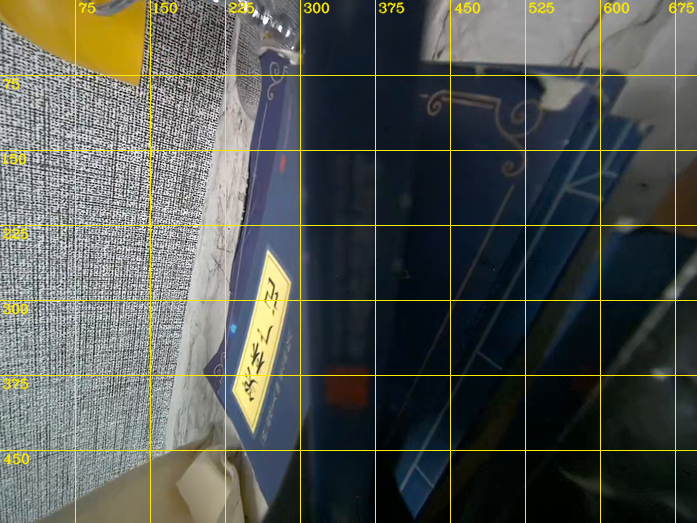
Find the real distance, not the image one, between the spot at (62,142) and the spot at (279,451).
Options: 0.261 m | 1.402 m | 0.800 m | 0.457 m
0.457 m
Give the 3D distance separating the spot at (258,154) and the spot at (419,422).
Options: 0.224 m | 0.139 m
0.139 m
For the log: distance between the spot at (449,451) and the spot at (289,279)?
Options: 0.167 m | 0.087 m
0.087 m
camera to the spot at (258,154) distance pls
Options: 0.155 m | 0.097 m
0.155 m
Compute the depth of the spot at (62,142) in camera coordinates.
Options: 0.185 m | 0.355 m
0.355 m
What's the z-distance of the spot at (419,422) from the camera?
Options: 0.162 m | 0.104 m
0.104 m
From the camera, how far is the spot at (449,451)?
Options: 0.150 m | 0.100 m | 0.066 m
0.100 m
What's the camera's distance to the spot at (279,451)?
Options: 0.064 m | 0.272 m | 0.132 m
0.132 m
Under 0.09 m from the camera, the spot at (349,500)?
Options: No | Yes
Yes
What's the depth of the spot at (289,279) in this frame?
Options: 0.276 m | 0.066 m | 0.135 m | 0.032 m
0.135 m
